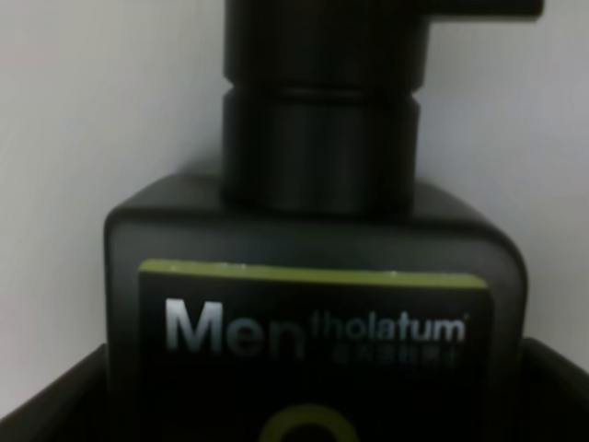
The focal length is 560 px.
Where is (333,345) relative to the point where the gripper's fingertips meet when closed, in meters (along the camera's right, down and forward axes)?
(0.002, -0.012, -0.042)

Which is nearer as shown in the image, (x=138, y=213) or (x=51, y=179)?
(x=138, y=213)

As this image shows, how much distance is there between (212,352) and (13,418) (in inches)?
1.40

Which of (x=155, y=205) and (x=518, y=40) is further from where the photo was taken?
(x=518, y=40)

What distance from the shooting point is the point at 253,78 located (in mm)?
82

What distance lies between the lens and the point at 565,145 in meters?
0.11

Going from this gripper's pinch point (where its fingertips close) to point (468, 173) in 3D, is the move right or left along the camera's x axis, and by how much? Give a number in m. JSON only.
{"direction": "right", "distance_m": 0.031}

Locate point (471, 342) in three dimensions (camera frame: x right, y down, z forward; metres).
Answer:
(0.025, 0.017, 0.082)

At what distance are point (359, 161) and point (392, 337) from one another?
0.086 ft

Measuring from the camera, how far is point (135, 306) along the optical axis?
0.266ft

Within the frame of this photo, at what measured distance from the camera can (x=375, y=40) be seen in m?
0.08

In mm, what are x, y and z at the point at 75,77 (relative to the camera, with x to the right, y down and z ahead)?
(-43, -28, 108)

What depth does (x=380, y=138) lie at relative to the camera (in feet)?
0.27

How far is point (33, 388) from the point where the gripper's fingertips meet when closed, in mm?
62

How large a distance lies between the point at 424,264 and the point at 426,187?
3.0 centimetres

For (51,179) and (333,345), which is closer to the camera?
(333,345)

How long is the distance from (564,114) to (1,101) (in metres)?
0.11

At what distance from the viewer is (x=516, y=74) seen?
0.11 metres

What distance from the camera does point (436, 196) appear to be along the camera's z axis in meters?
0.10

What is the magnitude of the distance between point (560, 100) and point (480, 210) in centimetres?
2.6

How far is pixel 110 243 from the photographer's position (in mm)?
80

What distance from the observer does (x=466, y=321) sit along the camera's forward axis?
3.20 inches

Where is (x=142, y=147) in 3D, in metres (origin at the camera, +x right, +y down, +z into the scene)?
(-0.031, -0.015, 0.112)
